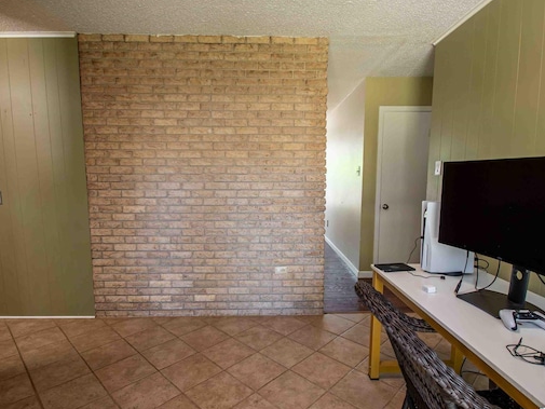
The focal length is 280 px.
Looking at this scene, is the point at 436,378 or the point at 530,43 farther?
the point at 530,43

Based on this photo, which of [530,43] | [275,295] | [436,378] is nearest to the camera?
[436,378]

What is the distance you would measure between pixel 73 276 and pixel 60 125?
145 centimetres

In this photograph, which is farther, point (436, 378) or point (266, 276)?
point (266, 276)

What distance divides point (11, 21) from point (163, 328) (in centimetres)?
295

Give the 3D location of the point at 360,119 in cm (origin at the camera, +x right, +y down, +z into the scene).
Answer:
(123, -119, 382)

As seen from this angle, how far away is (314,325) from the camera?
103 inches

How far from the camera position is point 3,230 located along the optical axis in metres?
2.67

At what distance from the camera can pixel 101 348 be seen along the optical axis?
2.29 m

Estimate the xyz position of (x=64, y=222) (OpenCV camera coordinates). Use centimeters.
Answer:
(-200, 18, 270)

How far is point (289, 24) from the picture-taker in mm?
2379

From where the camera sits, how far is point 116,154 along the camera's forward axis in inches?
105

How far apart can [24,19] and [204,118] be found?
1.63 meters

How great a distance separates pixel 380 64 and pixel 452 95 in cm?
111

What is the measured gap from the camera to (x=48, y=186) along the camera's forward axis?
104 inches

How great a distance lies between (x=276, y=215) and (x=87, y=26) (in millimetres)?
2374

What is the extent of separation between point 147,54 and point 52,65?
866 mm

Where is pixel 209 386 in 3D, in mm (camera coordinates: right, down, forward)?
(-412, 1207, 1846)

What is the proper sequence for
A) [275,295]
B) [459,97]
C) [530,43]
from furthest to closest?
1. [275,295]
2. [459,97]
3. [530,43]

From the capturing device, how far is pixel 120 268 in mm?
2746

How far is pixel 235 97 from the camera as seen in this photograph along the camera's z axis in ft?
8.64

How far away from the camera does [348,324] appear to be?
262cm

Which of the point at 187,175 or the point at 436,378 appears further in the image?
the point at 187,175
